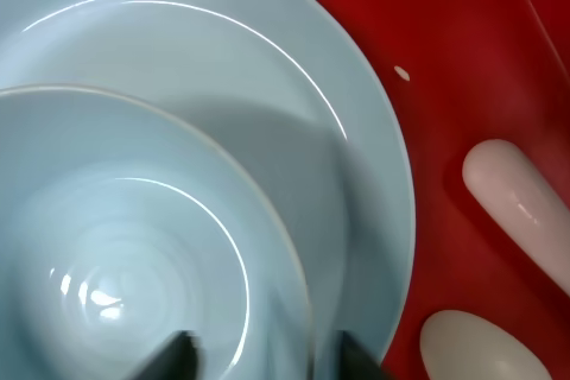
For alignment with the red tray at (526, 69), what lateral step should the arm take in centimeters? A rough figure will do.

right 9 cm

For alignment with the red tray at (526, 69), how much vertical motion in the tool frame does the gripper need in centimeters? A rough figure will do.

up 6 cm

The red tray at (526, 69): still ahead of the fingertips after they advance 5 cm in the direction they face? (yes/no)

yes

